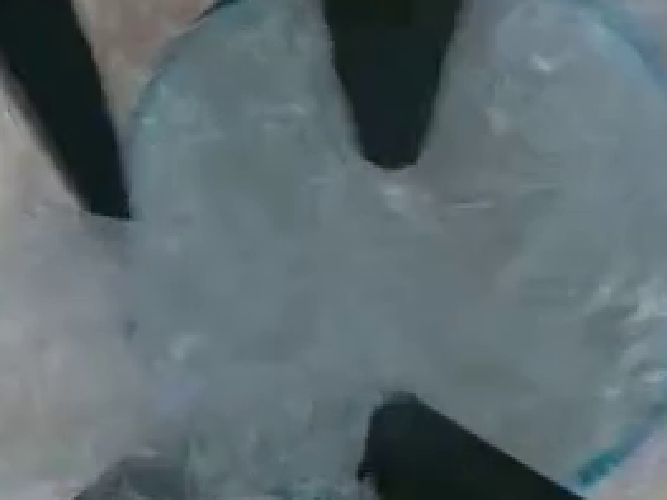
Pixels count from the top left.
Prompt: What's the camera's distance to pixel column 100, row 102, in mm? A rough figure will do.
Response: 108 millimetres

Prompt: What distance is pixel column 194, row 204 from the camera at, in mm? A rough figure will do.
Response: 134 millimetres

Prompt: How far does pixel column 59, row 39 lie from the point of view of this shot, in mm? A rough figure will do.
Response: 101 millimetres

Prompt: I need to know which of pixel column 31, row 227 and pixel column 348, row 173 is farther from the camera.
Response: pixel column 31, row 227

Prompt: I want to know how far pixel column 237, row 184 is from the camera. (in mm) A rough figure will do.
Response: 135 millimetres

